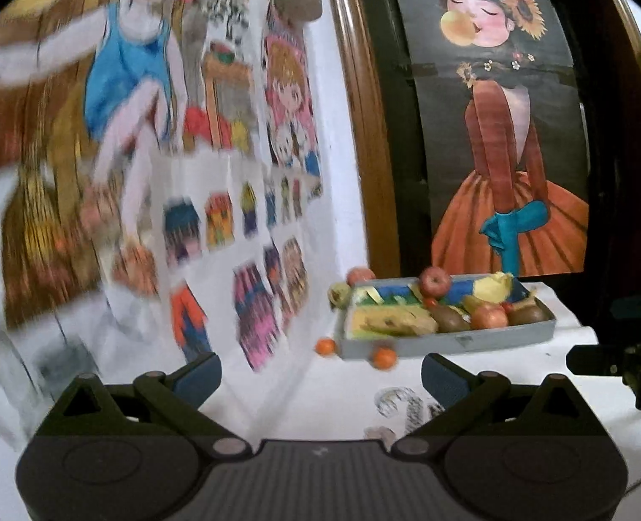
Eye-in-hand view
Q: how far away is the desk at pixel (340, 392) from the camera in this shot
A: 15.2 inches
Q: Camera distance of pixel (71, 247)?
A: 5.3 inches
Q: Find the distance between pixel (155, 205) and the camera.
A: 7.9 inches
Q: How far is pixel (284, 253) from me, looking through this camera?
A: 17.1 inches
Q: Please report the distance between the lens and pixel (336, 263).
A: 29.1 inches
Q: Let me know how far beyond pixel (209, 188) pixel (561, 342) sits along the viewing direction.
A: 4.8 inches
